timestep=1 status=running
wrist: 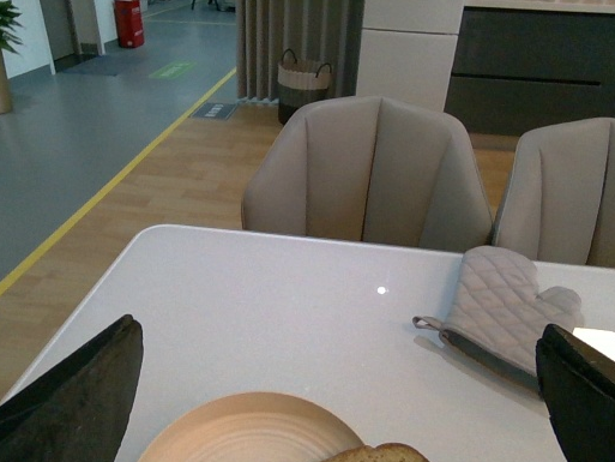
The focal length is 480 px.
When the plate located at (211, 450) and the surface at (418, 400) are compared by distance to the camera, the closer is the plate located at (211, 450).
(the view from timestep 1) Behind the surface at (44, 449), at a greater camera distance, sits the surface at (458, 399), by forty-six centimetres.
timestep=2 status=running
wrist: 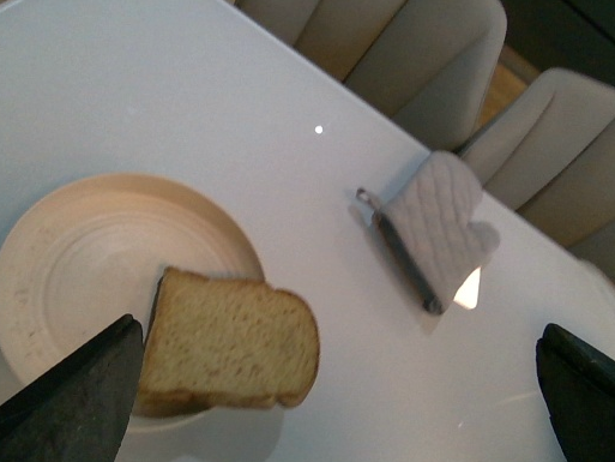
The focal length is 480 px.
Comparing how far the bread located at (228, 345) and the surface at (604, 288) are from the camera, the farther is the surface at (604, 288).
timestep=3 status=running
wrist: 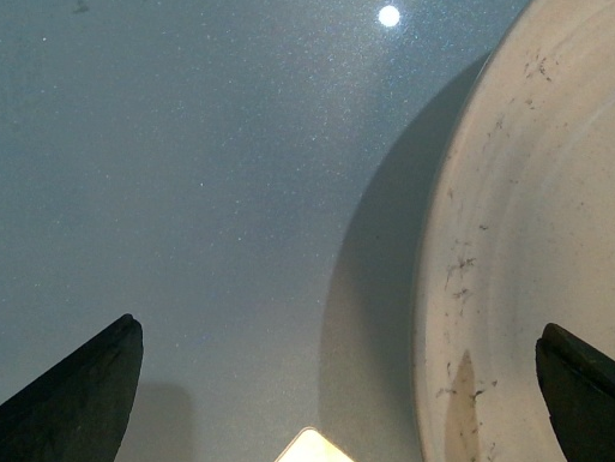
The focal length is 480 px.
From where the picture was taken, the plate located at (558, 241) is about thirteen centimetres away.
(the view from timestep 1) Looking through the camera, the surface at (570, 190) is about eighty-seven centimetres away.
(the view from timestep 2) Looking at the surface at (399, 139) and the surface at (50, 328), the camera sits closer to the surface at (50, 328).
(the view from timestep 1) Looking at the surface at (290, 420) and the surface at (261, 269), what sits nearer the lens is the surface at (290, 420).
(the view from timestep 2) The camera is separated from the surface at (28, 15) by fifty centimetres.
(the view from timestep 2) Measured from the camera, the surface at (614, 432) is eight centimetres away.
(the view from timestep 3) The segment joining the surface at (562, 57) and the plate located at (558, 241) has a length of five centimetres.
